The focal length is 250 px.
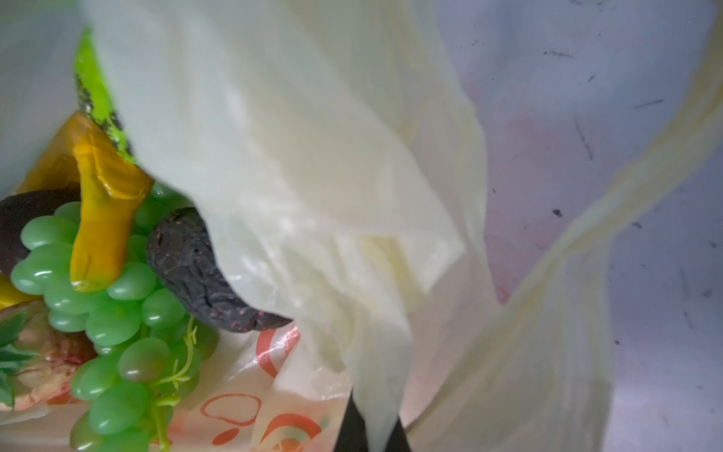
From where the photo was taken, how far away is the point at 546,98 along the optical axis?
0.11 meters

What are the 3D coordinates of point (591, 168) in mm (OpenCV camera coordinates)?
(96, -25, 107)

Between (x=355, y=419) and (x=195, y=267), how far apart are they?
8.6 centimetres

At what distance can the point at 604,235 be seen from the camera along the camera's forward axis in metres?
0.10

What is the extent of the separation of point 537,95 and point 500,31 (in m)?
0.03

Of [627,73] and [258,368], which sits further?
[258,368]

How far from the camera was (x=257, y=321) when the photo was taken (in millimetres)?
109

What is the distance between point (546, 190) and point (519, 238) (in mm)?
22

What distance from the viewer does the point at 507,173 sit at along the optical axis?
116 mm

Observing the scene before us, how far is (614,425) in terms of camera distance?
101 mm

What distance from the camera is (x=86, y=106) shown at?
0.10 meters

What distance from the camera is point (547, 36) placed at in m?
0.11

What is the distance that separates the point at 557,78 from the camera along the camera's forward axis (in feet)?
0.37

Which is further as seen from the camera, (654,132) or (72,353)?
(72,353)

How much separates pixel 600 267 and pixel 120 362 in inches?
8.60

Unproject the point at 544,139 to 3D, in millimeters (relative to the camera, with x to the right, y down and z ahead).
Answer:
(80, -39, 112)

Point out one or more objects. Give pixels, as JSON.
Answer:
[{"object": "plastic bag", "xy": [313, 176]}]
